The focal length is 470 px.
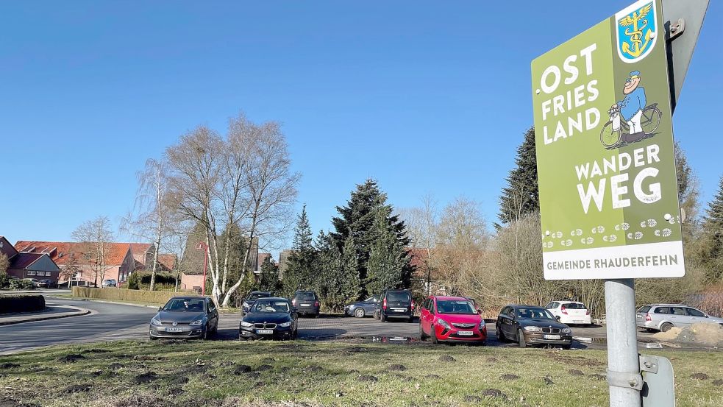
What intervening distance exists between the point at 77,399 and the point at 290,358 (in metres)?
4.57

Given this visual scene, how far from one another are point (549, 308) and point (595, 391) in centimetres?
2168

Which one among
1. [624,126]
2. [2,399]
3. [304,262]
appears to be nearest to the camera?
[624,126]

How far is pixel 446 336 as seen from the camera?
15.3 meters

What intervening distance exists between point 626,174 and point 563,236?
54 centimetres

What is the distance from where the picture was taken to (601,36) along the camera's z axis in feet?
9.31

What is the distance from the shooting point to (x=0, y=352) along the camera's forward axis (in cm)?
1343

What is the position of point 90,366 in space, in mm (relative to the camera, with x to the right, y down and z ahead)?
(-5457, 3268, 9461)

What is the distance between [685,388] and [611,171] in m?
7.35

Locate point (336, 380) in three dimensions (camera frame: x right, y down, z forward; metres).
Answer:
(-0.42, 2.95, 7.87)

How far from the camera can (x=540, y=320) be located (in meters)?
16.3

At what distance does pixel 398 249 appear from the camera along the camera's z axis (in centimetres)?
4178

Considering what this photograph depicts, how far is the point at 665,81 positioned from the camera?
2432 mm

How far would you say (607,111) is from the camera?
274cm

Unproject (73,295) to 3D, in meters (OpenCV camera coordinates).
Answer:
(-34.64, 11.08, 56.69)

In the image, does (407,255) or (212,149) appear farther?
(407,255)

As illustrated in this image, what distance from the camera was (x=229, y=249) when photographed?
39.4m

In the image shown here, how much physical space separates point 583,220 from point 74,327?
24.2m

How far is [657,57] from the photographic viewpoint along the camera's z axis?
2500 millimetres

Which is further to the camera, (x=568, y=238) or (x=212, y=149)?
(x=212, y=149)

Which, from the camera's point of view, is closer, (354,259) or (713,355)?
(713,355)

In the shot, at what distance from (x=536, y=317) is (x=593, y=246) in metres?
15.3

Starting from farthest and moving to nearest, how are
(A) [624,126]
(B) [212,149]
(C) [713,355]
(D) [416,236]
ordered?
(D) [416,236], (B) [212,149], (C) [713,355], (A) [624,126]
